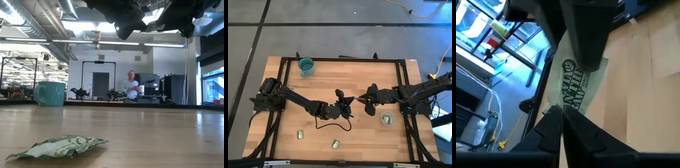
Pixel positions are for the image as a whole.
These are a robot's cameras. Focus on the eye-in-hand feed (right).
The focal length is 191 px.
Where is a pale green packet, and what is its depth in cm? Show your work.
Location: (576, 86)
Endpoints: (550, 69), (599, 86)
Size in pixels = √((599 - 550)² + (86 - 69)²) = 52 px
True size ≈ 3.5 cm
Depth = focal length × true size / size in pixels = 191 × 3.5 / 52 = 12.9 cm
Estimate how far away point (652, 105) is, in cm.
29.2
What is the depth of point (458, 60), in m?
4.595
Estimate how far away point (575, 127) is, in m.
0.079
